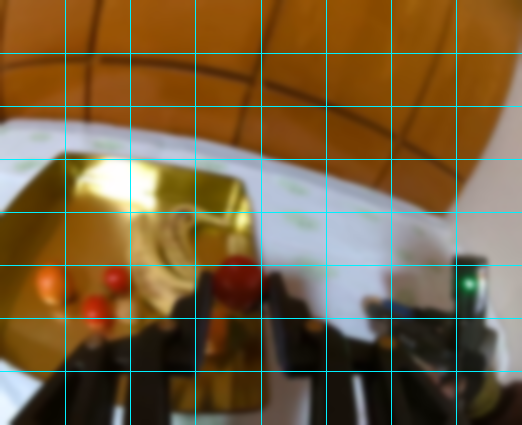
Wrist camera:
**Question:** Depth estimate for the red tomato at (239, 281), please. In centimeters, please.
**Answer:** Roughly 10 cm from the viewpoint.

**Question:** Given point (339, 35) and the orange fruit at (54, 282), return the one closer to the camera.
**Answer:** the orange fruit at (54, 282)

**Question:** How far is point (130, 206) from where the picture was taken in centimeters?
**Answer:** The camera is 29 cm from point (130, 206).

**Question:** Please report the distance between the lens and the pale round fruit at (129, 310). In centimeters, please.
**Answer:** 17 cm from the camera.

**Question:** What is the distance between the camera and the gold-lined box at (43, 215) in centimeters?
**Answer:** It's about 22 cm away.

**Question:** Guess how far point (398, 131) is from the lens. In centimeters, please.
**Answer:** Close to 52 cm.

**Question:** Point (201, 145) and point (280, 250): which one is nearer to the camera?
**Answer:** That's point (280, 250).

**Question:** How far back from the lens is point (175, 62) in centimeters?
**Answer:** Around 40 cm.

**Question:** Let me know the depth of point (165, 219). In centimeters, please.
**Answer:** Around 25 cm.

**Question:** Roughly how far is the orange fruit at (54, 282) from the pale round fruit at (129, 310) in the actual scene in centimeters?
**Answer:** I get 8 cm.

